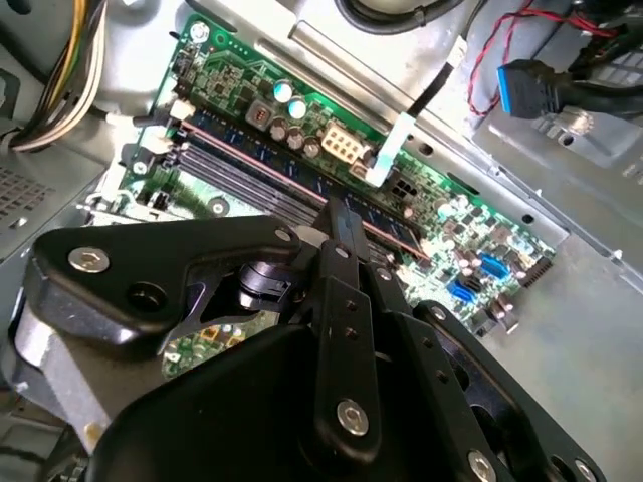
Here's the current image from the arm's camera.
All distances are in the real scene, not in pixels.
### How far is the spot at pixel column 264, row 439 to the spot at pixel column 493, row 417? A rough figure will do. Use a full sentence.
As the crow flies, the spot at pixel column 264, row 439 to the spot at pixel column 493, row 417 is 6 cm.

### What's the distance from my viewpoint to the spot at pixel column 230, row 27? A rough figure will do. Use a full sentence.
The distance between the lens and the spot at pixel column 230, row 27 is 18 cm.

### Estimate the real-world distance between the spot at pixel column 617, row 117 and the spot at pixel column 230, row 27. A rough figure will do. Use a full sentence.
The Euclidean distance from the spot at pixel column 617, row 117 to the spot at pixel column 230, row 27 measures 16 cm.

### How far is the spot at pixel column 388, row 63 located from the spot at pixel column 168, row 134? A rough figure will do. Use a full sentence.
A straight line from the spot at pixel column 388, row 63 to the spot at pixel column 168, row 134 would be 11 cm long.

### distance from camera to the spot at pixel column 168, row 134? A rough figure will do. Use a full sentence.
Along the camera's viewing axis, the spot at pixel column 168, row 134 is 19 cm out.

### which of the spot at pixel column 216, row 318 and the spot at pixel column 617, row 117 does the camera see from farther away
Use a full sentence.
When the spot at pixel column 216, row 318 and the spot at pixel column 617, row 117 are compared by camera distance, the farther is the spot at pixel column 617, row 117.

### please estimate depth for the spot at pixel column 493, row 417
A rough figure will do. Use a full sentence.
In camera coordinates, the spot at pixel column 493, row 417 has a depth of 9 cm.

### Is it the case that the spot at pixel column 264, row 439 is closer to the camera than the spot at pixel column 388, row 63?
Yes

